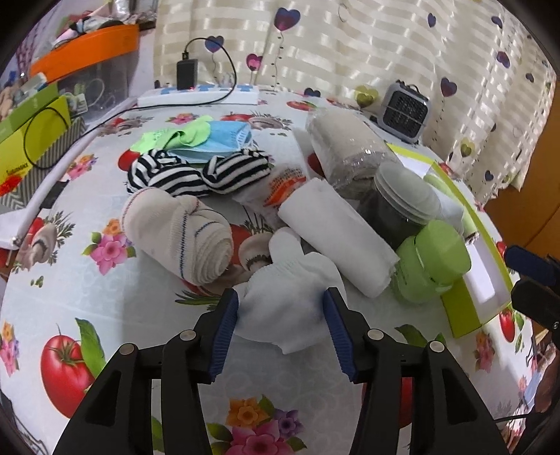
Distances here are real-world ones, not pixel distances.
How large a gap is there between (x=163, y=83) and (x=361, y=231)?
59.8 centimetres

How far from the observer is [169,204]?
11.9 centimetres

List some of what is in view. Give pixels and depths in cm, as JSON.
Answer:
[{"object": "white knitted glove", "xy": [284, 298], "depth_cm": 10.8}]

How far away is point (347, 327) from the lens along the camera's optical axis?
0.081 meters

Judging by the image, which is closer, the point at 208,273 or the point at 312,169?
the point at 208,273

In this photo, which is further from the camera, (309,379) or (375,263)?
(375,263)

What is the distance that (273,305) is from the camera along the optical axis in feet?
0.354

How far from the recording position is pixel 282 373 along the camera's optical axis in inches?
4.44

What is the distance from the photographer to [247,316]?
0.357 ft

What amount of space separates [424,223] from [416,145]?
1.494ft

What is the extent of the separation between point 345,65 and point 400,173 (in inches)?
17.72

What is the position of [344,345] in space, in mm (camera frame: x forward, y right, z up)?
(77, 26, -44)

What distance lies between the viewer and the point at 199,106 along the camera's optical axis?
33.4cm

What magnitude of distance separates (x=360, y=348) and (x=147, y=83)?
0.673m

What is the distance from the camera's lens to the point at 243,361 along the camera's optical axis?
114mm

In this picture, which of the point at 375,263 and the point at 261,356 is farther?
the point at 375,263

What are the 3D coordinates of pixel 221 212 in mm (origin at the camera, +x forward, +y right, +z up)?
(181, -50, 22)

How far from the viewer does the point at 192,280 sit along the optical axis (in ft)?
0.382
